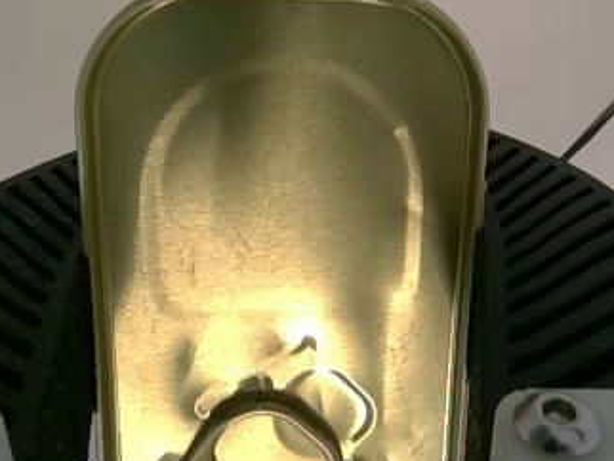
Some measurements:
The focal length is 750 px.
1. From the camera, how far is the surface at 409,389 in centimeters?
11.1 cm
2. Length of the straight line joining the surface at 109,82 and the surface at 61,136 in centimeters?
18.1 cm
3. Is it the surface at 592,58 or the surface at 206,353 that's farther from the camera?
the surface at 592,58
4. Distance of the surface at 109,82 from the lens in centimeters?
10.0 cm
